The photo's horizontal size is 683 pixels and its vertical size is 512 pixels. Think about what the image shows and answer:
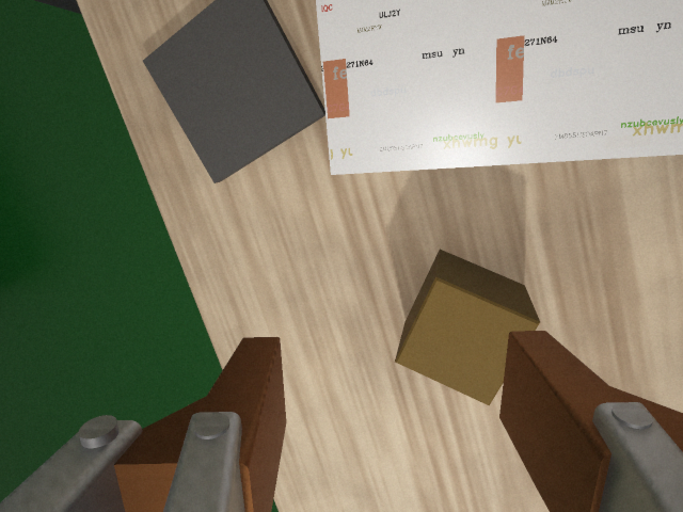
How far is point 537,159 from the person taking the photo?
0.555ft

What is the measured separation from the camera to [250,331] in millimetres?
263

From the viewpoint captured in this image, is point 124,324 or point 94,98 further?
point 124,324

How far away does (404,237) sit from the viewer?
8.77 inches

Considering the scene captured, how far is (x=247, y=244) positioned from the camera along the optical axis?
0.247m

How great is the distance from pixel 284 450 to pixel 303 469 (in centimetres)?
1.8

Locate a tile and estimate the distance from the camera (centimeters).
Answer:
(234, 84), 21.5 centimeters

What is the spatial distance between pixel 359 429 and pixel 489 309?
13.0 cm

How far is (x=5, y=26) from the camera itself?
95.3 cm

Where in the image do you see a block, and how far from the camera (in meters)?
(464, 326), 0.181 meters

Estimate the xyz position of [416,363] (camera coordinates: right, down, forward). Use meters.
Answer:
(0.033, 0.047, 0.192)

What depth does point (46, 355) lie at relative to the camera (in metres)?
1.217

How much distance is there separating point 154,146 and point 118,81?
0.038 metres

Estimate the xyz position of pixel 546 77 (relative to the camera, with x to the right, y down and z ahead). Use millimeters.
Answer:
(76, -66, 161)

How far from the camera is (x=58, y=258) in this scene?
1.106 m

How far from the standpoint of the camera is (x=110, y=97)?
3.083 feet

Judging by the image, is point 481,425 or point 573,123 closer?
point 573,123

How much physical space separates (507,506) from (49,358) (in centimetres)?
133.8

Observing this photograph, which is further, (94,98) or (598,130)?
(94,98)
